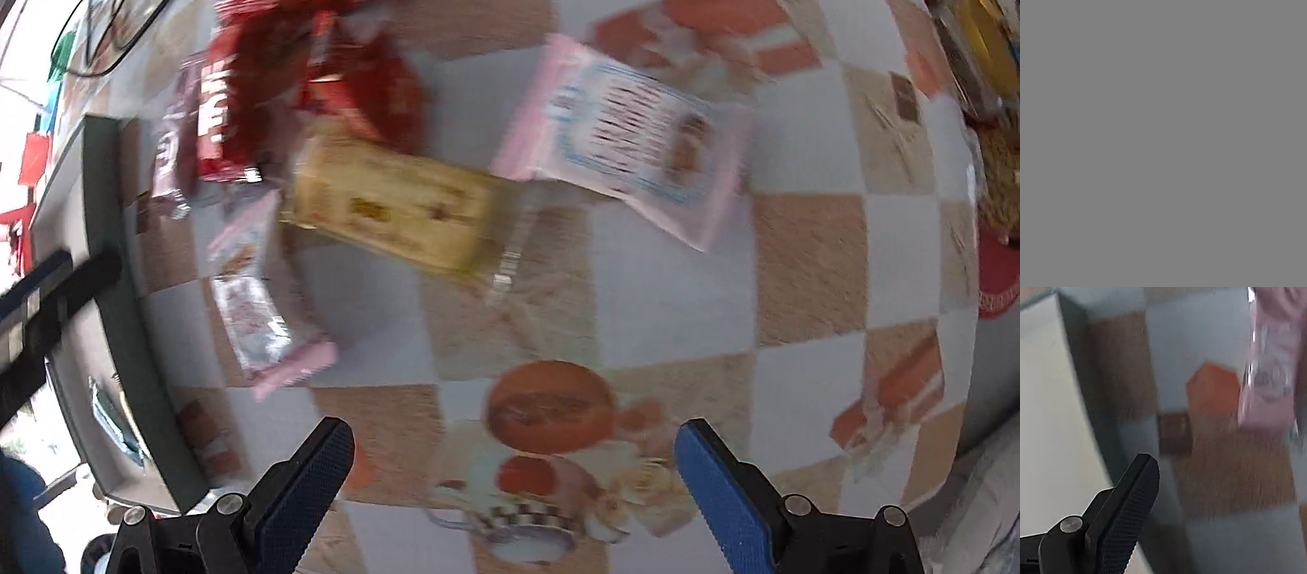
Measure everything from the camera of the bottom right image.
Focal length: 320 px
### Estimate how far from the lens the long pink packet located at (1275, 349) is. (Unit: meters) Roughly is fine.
Roughly 0.16 m.

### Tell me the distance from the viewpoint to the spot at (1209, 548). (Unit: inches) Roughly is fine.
I'd estimate 7 in.

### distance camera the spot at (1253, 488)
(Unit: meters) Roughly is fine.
The depth is 0.17 m.

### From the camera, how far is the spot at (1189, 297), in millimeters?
The camera is 172 mm from the spot at (1189, 297).

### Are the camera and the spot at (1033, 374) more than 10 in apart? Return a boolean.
False

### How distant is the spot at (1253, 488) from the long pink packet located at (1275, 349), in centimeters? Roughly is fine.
Straight line: 8 cm.

